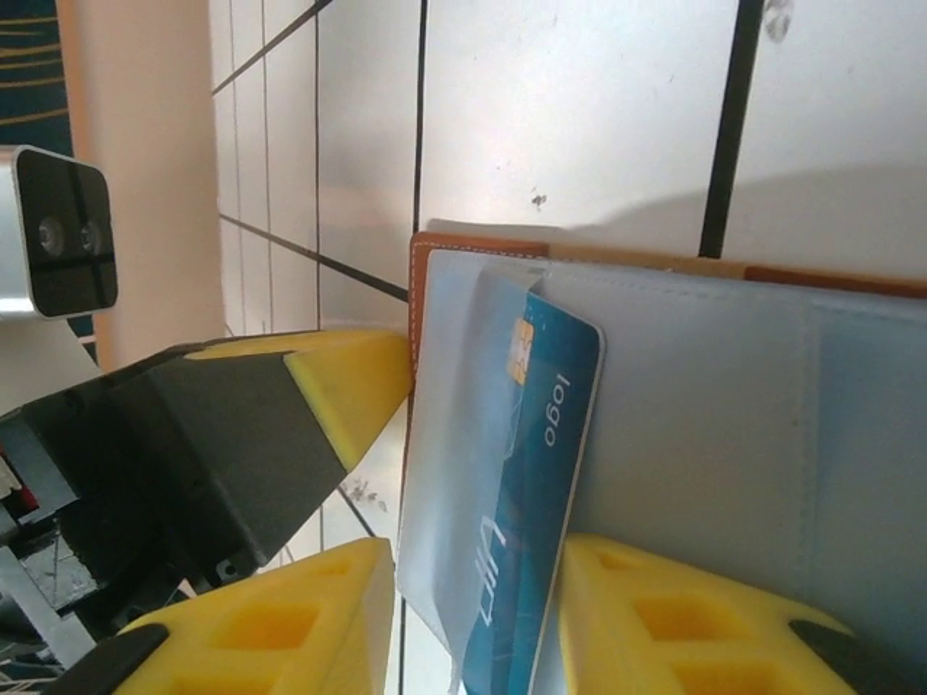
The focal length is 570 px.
What vertical offset, in the gripper frame, lies between the blue credit card seen at column 529, row 478 and the gripper's approach axis, in millimeters?
Answer:
5 millimetres up
What's the distance from my viewpoint to the blue credit card seen at column 529, row 478, in millimeters?
Answer:
104 millimetres
